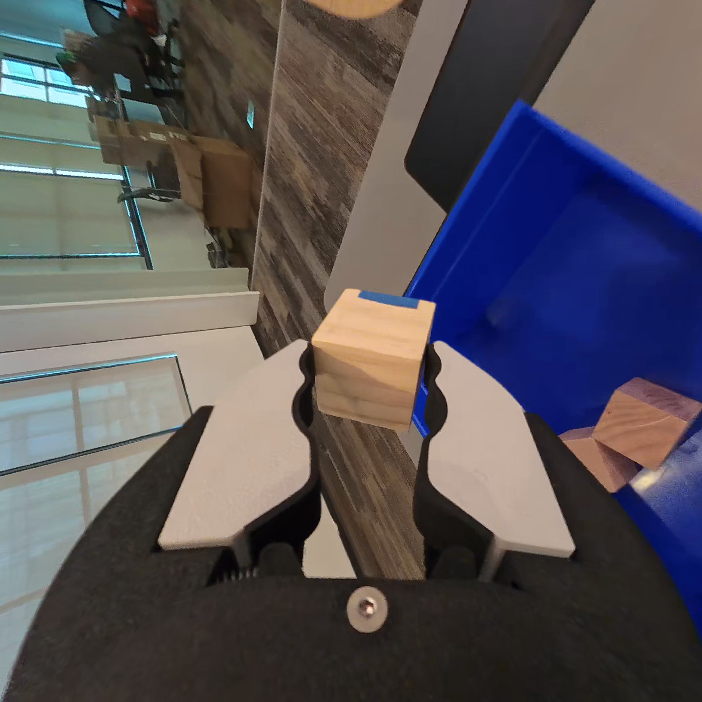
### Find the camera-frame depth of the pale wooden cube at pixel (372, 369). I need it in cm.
12.0cm

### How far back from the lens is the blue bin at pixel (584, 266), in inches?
9.9in

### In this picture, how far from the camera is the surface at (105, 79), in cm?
457.6cm

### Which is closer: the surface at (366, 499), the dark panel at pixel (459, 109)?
the dark panel at pixel (459, 109)

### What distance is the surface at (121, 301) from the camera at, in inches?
109.3in

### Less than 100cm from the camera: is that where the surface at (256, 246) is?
no

